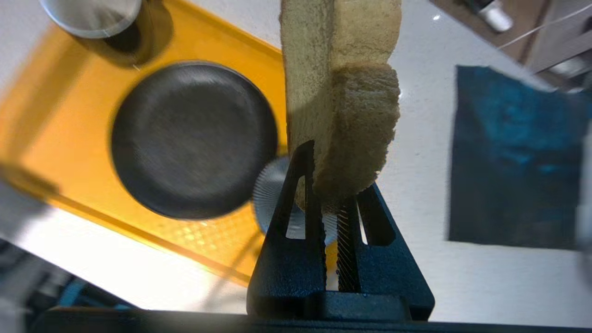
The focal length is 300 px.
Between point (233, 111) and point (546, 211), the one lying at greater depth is point (546, 211).
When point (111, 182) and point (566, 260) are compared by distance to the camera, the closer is point (111, 182).
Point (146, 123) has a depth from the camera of 34.7cm.
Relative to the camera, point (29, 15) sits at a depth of 36.0cm.
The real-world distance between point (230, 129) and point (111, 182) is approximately 15.2cm.
